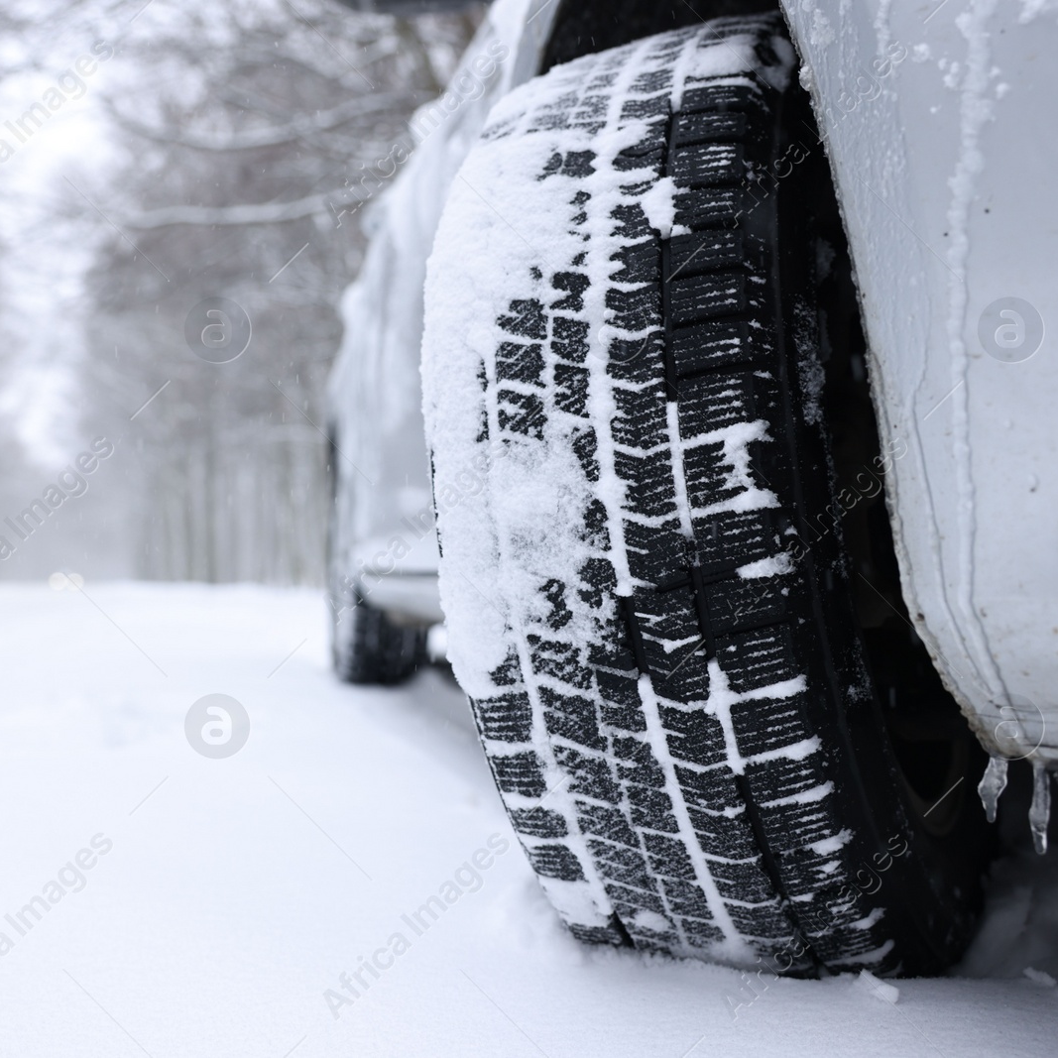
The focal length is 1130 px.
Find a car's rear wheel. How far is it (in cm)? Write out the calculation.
Location: (685, 526)
Opposite edges: (590, 58), (780, 970)
Apparent size = √((780 − 590)² + (970 − 58)²) = 932 px
Actual size ≈ 60.0 cm
Depth = focal length × actual size / apparent size = 1130 × 60.0 / 932 = 72.7 cm
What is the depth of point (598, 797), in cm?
74.7
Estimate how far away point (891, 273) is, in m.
0.621
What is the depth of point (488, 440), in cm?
74.9
